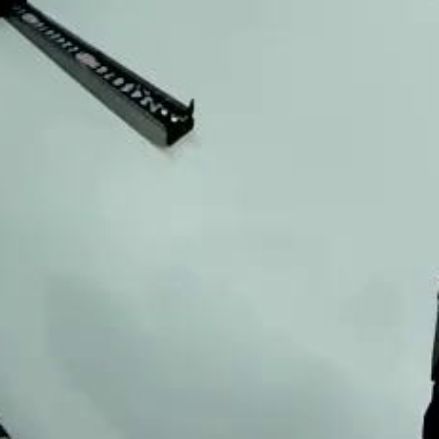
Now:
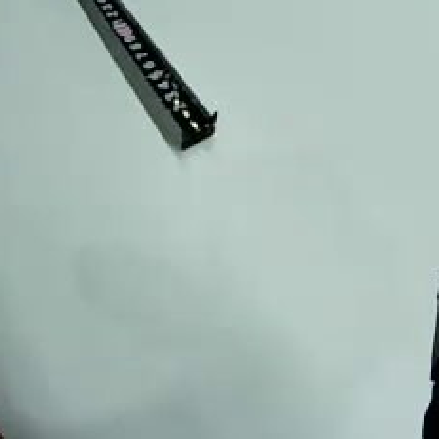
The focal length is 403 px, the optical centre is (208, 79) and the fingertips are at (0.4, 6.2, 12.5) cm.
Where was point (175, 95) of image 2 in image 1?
[149, 100]
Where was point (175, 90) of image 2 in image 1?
[148, 96]
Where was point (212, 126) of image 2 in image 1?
[191, 118]
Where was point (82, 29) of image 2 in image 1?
[46, 68]
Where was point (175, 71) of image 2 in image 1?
[145, 80]
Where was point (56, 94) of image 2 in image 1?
[30, 124]
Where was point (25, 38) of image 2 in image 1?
out of view
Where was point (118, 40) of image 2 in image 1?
[84, 69]
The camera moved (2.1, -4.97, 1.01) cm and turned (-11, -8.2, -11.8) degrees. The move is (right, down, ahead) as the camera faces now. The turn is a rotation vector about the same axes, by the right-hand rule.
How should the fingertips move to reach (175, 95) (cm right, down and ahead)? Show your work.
Match in image 1: (149, 100)
Lens distortion: small
With the camera's turn undone = (149, 100) rotated by (11, 8.2, 11.8) degrees = (211, 16)
Parallax in y = 16 - 95 = -79 px
Pixels from centre = 16 - 79 = -63 px
Depth = (focal length × move down - pixels from centre × move ahead) / parallax = (403 × (-4.97) - (-63) × 1.01) / (-79) = (-2002.91 - (-63.63)) / (-79) = -1939.28 / (-79) = 24.5 cm
Right of the camera = (x - centre x) × depth / focal length = (175 - 208) × 24.5 / 403 = -2.0 cm
Down from the camera = (y - centre y) × depth / focal length = (95 - 79) × 24.5 / 403 = 1.0 cm
Offset = (right, down, depth) - fingertips = (-2.0, 1.0, 24.5) - (0.4, 6.2, 12.5) = (-2.4, -5.2, 12.0) cm
Between the fingers? no
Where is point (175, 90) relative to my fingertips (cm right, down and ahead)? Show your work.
Match in image 1: (148, 96)
Lens distortion: small
With the camera's turn undone = (148, 96) rotated by (11, 8.2, 11.8) degrees = (211, 12)
Parallax in y = 12 - 90 = -78 px
Pixels from centre = 12 - 79 = -67 px
Depth = (focal length × move down - pixels from centre × move ahead) / parallax = (403 × (-4.97) - (-67) × 1.01) / (-78) = (-2002.91 - (-67.67)) / (-78) = -1935.24 / (-78) = 24.8 cm
Right of the camera = (x - centre x) × depth / focal length = (175 - 208) × 24.8 / 403 = -2.0 cm
Down from the camera = (y - centre y) × depth / focal length = (90 - 79) × 24.8 / 403 = 0.7 cm
Offset = (right, down, depth) - fingertips = (-2.0, 0.7, 24.8) - (0.4, 6.2, 12.5) = (-2.4, -5.5, 12.3) cm
Between the fingers? no
